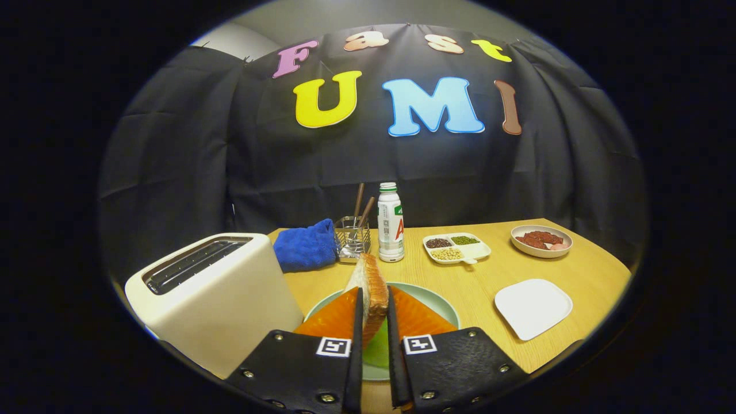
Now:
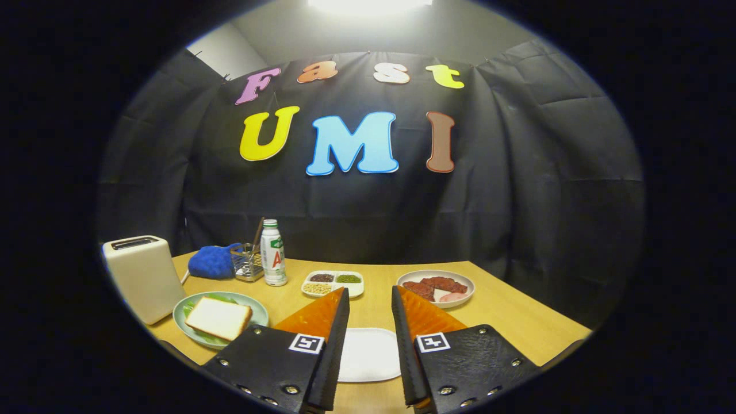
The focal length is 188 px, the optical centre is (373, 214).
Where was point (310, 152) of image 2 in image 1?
[388, 113]
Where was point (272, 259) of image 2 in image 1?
[396, 229]
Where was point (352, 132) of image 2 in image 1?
[430, 94]
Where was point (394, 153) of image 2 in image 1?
[477, 114]
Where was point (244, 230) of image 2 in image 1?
[321, 203]
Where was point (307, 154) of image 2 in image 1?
[384, 116]
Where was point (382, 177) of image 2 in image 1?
[469, 138]
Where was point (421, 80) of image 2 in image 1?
[473, 52]
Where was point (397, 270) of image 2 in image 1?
[498, 228]
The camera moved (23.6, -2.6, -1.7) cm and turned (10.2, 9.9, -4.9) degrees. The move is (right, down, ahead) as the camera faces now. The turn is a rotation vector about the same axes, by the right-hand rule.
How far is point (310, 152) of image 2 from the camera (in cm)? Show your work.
Same point in image 1: (388, 113)
Lens distortion: too large to triangulate
Depth by eye ≈ 70.3 cm
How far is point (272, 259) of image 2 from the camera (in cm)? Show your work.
Same point in image 1: (396, 229)
Lens distortion: too large to triangulate
Depth by eye ≈ 43.1 cm
